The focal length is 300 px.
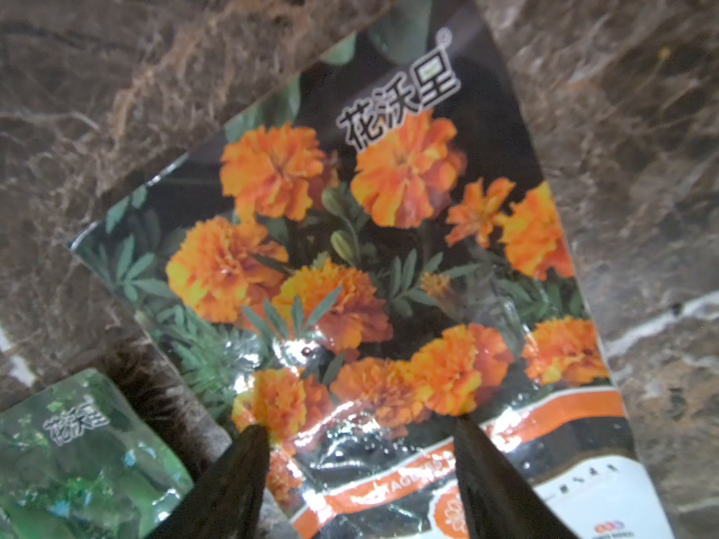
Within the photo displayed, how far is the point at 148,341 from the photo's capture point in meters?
0.10

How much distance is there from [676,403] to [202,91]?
0.16 meters

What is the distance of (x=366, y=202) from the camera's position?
0.251 feet

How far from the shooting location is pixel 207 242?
0.267 ft

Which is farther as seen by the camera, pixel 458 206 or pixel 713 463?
pixel 713 463

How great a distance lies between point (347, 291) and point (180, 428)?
77 millimetres

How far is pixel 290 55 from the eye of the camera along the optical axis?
2.77 inches

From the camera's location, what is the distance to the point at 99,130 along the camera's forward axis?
0.08 m

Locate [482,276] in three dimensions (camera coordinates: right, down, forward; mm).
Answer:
(33, 2, 81)

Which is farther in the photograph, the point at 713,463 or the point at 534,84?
the point at 713,463

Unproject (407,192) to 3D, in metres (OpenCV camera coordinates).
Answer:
(0.012, -0.018, 0.076)

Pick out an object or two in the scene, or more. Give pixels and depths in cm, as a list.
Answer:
- marigold packet [395, 279]: 8.2 cm

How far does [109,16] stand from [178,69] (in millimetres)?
18

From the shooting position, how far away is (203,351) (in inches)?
3.58

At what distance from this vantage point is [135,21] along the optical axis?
70 millimetres

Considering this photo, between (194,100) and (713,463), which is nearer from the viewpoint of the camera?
(194,100)

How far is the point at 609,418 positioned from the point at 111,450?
161mm

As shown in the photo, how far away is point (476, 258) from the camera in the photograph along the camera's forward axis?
0.08 metres
